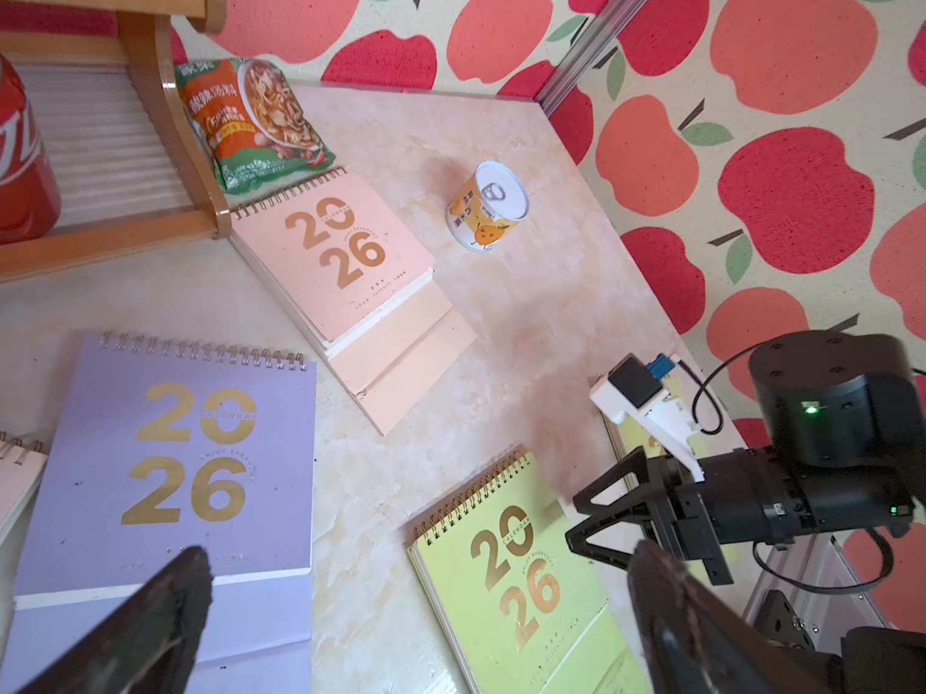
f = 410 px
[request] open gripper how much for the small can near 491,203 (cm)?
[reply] The small can near 491,203: about 6.8 cm.
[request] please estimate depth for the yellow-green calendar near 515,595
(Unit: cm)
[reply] It's 32.9 cm away.
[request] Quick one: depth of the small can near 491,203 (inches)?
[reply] Around 17.3 in.
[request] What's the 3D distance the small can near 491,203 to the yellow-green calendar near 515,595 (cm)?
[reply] I get 34.4 cm.
